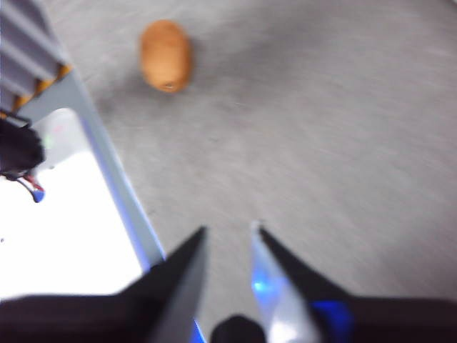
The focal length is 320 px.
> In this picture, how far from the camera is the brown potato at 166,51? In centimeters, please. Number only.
34.9
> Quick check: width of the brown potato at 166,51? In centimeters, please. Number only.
5.5
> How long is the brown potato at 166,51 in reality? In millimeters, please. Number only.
81
